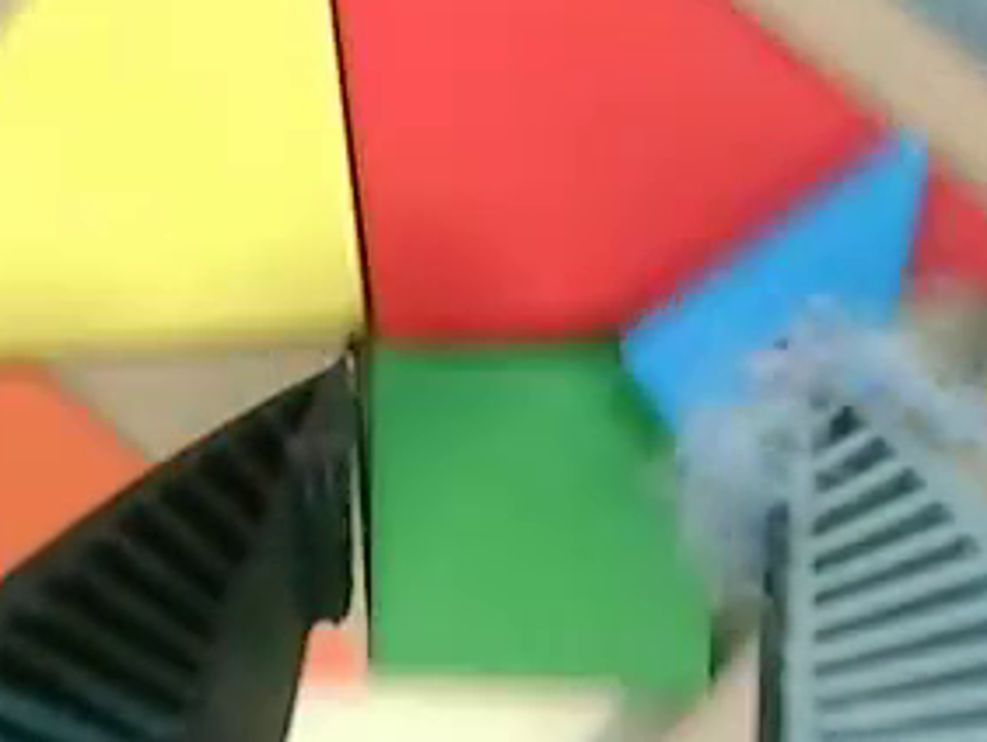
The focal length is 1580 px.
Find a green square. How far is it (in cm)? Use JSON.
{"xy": [519, 516], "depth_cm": 16.7}
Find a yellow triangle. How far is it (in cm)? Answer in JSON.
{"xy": [120, 117], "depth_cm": 16.9}
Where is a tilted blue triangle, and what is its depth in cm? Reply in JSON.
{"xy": [782, 281], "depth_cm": 15.4}
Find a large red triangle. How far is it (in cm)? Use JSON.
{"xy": [572, 92], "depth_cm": 16.2}
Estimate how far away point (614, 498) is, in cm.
16.6
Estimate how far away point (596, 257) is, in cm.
16.3
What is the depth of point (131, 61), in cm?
16.8
